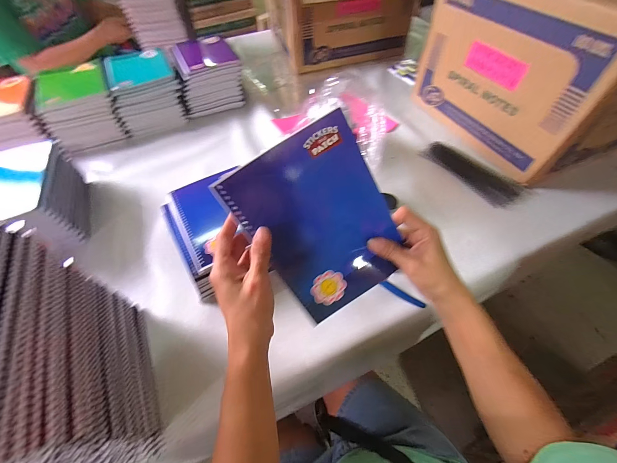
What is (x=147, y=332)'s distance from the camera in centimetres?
43.1

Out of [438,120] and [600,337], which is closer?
[438,120]

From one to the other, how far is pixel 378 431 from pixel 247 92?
0.86 m

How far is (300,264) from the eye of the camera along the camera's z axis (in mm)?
319

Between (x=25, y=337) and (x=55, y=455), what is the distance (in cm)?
9.1

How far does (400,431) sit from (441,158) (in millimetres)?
570

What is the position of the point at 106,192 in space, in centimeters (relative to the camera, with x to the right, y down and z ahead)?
(-46.4, -9.0, 62.7)

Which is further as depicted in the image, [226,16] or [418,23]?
[226,16]

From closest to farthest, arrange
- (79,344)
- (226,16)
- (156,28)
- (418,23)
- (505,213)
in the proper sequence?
1. (79,344)
2. (505,213)
3. (156,28)
4. (418,23)
5. (226,16)

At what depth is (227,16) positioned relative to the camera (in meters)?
1.46

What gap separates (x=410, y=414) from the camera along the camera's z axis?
0.48 metres

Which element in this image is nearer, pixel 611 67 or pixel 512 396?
pixel 512 396

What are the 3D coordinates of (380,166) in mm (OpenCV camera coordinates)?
(145, -131, 549)

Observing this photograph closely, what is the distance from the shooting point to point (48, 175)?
0.48 meters

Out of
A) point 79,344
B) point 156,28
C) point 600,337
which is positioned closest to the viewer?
point 79,344

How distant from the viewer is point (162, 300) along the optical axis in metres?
0.46

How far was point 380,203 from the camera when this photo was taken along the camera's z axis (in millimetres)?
291

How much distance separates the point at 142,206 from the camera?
1.912 ft

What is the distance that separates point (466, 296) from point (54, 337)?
0.41m

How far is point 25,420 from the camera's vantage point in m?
0.19

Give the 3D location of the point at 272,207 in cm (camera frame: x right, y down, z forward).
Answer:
(-3.9, -2.6, 29.4)

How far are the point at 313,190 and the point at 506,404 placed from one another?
0.30 m

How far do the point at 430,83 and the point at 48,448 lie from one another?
35.17 inches
